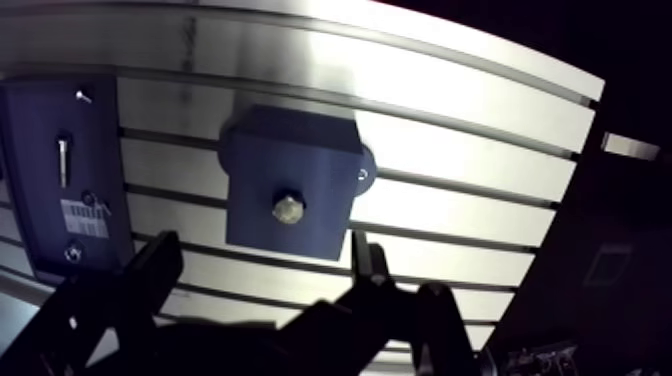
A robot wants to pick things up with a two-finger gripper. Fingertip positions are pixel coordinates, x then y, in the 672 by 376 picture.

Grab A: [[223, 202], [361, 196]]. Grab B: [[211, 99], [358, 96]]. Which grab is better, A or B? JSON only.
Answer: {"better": "A", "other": "slips"}

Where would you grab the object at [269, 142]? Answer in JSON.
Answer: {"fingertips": [[223, 175], [362, 197]]}

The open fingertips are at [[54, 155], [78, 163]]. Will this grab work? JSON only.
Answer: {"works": true}

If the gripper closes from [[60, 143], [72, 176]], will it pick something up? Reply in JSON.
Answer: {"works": false, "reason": "too_narrow"}

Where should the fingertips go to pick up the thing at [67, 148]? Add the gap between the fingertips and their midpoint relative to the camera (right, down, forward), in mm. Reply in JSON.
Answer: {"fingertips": [[53, 156], [80, 163]], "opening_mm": 31, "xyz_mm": [-229, -33, 271]}

